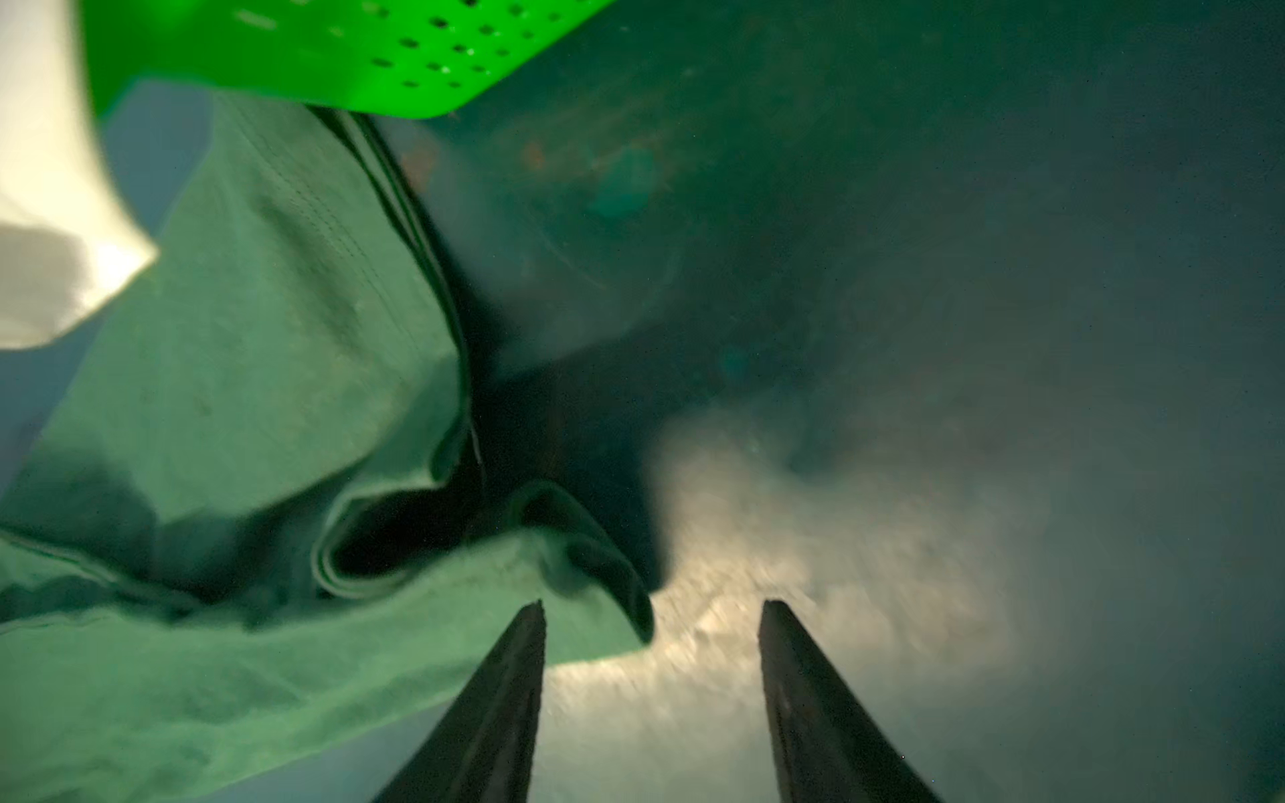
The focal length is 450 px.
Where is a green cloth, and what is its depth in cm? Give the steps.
Location: (203, 650)
Edges: (166, 228), (338, 742)
Apparent size = sqrt((338 - 166)^2 + (742 - 228)^2) = 542 px
Actual size: about 19.5 cm
Depth = focal length * actual size / apparent size = 450 * 19.5 / 542 = 16.2 cm
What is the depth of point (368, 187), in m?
0.137
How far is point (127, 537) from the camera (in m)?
0.191
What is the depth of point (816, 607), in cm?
12.2
